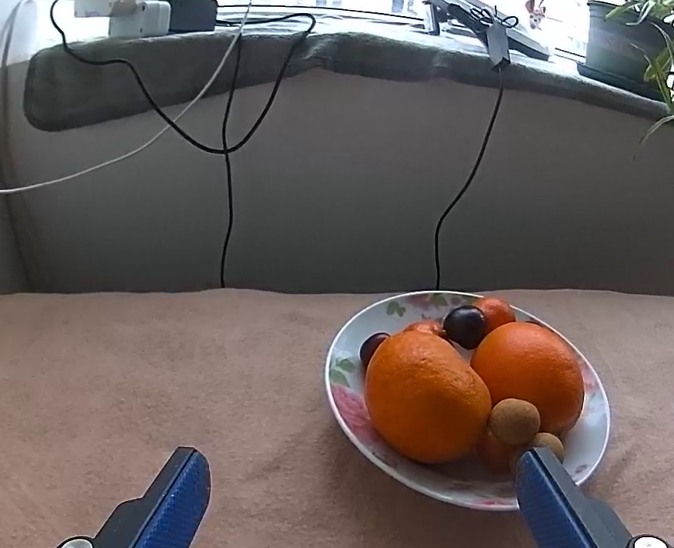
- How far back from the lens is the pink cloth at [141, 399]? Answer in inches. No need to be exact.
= 11
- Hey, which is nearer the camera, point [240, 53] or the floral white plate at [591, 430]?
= floral white plate at [591, 430]
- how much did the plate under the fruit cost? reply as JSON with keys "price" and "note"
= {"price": null, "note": "can't tell the price from a photo"}
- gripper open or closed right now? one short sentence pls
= The gripper is open.
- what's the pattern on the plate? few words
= pink flowers with green leaves
